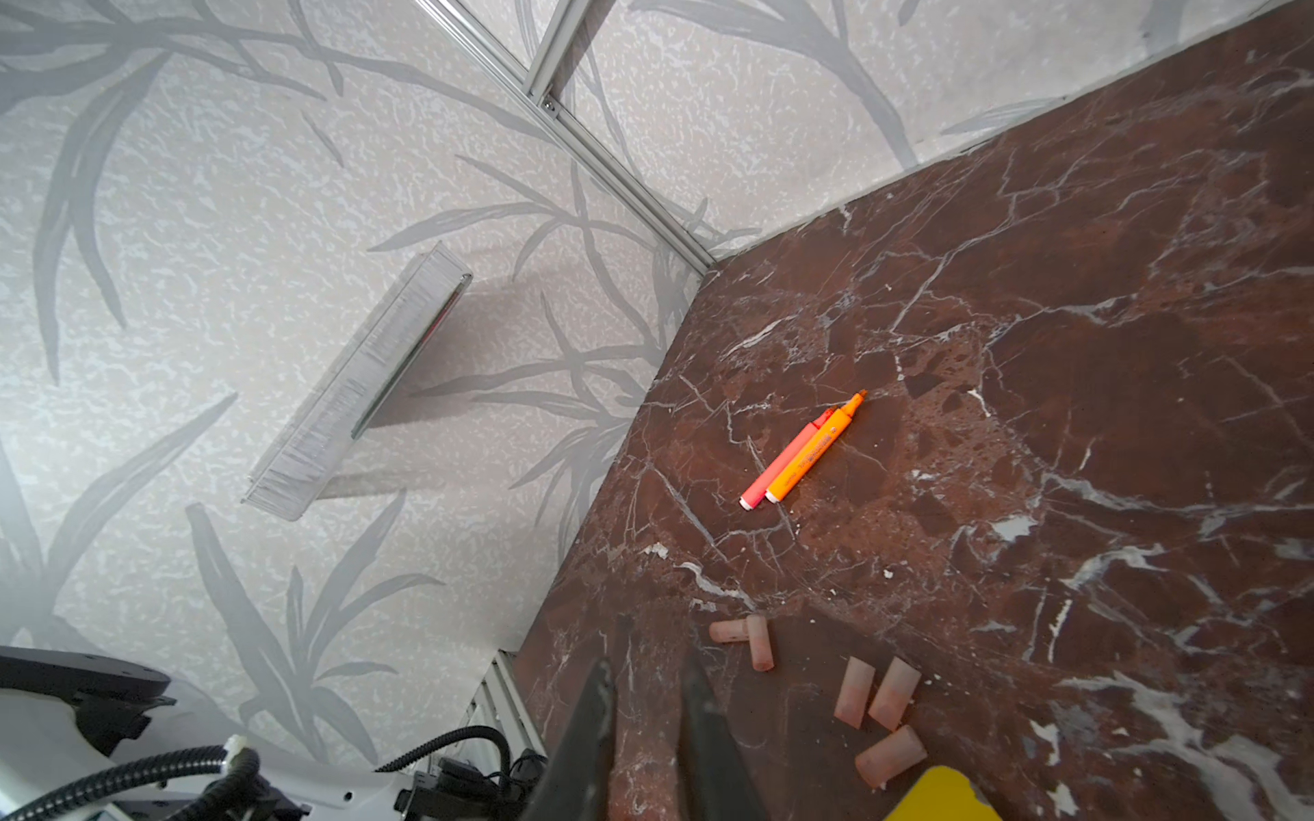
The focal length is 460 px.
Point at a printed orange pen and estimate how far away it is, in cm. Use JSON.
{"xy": [842, 417], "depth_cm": 40.8}
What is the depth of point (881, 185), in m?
0.560
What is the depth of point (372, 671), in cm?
65.3
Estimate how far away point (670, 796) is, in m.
0.365
